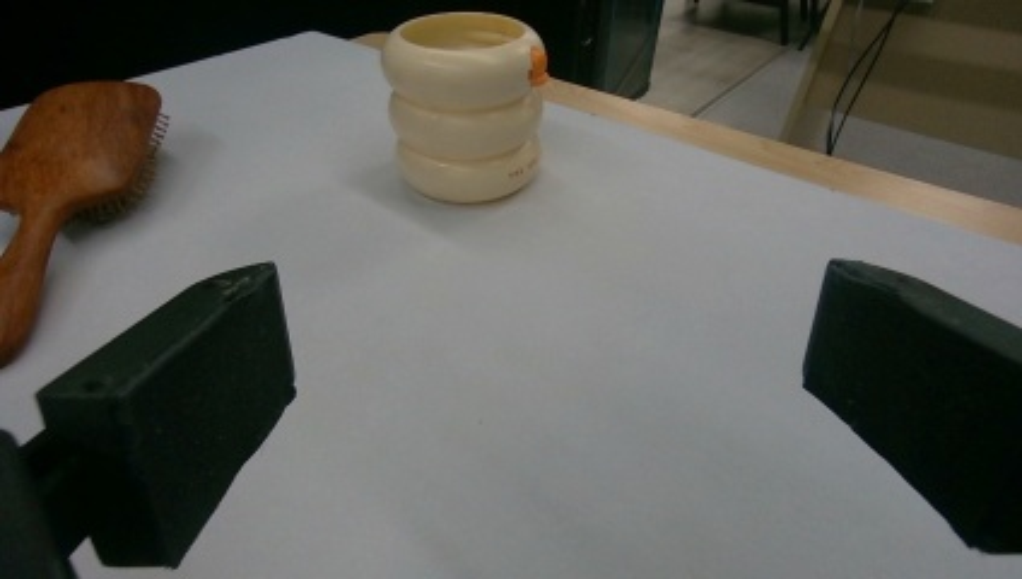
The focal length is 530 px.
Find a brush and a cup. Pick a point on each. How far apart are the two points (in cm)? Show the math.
Brush: at (66, 182), depth ≈ 30.4 cm
Cup: at (466, 109), depth ≈ 31.0 cm
Offset in the image plane ≈ 23.8 cm
Depth offset = 31.0 - 30.4 = 0.6 cm
Total distance = √(offset in the image plane² + depth offset²) = √(23.8² + 0.6²) = 23.8 cm
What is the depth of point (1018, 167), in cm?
121.0
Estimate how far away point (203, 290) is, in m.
0.076
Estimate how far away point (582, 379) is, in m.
0.247
